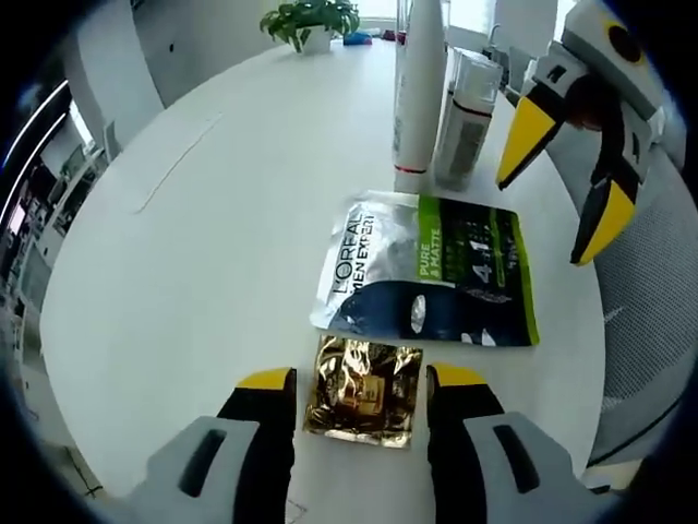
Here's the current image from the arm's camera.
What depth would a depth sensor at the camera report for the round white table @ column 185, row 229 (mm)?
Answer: Estimated at 189 mm.
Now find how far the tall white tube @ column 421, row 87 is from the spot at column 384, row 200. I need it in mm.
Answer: Roughly 97 mm.
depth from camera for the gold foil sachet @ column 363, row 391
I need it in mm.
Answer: I'd estimate 119 mm.
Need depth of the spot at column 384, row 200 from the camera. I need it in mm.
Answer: That's 182 mm.
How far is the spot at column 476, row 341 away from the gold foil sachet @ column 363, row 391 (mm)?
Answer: Close to 76 mm.
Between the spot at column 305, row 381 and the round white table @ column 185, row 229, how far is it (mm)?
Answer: Close to 188 mm.
